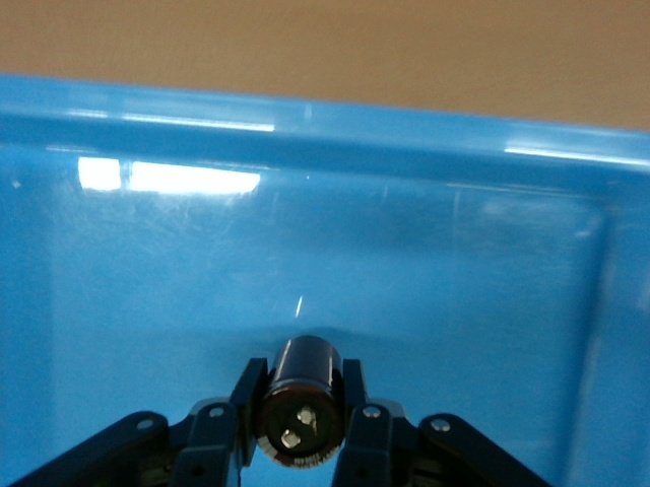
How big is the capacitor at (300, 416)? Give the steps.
Actual size: about 5.0 cm
Edge pixels: (300, 337), (300, 467)
Size in the image = 467 - 337 = 130 px
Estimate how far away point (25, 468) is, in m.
0.20
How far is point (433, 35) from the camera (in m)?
0.17
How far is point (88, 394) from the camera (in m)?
0.19
